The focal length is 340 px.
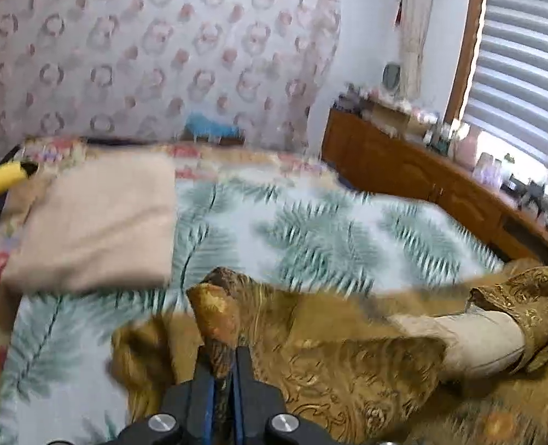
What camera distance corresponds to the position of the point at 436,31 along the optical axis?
1.912m

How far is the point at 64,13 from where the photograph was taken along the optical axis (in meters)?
1.409

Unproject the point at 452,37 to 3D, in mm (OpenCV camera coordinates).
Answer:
(1247, -1288, 1811)

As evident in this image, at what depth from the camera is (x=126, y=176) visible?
0.353m

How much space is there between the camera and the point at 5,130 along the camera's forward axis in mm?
1552

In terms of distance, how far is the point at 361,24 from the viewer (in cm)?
218.2

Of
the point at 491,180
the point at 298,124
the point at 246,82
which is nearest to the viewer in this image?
the point at 491,180

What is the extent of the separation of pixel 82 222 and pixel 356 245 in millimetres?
315

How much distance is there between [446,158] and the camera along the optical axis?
1765 millimetres

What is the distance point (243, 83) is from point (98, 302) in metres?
2.125

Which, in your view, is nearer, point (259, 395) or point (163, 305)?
point (259, 395)

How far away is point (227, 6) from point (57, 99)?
3.927ft

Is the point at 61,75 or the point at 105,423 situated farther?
the point at 61,75

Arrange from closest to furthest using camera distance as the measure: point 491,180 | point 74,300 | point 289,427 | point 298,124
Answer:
point 289,427 < point 74,300 < point 491,180 < point 298,124

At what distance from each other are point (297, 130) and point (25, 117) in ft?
6.065

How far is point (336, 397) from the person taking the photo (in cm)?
12.5

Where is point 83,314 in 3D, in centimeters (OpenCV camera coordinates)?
(-14.1, 6.6, 21.4)

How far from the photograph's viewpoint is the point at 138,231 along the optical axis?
0.944 ft

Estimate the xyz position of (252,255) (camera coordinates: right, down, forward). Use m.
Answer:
(-0.021, 0.033, 0.338)

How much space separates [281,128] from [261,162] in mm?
901

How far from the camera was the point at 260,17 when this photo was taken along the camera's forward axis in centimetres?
191.9

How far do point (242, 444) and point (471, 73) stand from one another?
2425mm

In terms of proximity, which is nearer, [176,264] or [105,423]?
[105,423]
